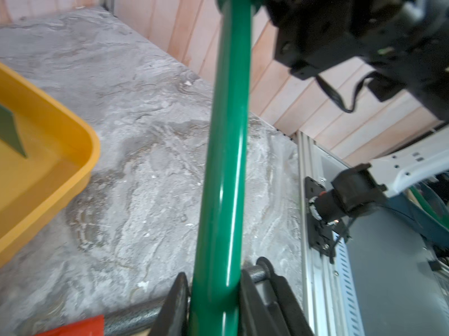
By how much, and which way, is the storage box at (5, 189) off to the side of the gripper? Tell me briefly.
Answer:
For the storage box at (5, 189): 0.245 metres to the left.
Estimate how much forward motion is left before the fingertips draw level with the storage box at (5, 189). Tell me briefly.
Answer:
Around 0.130 metres to go.
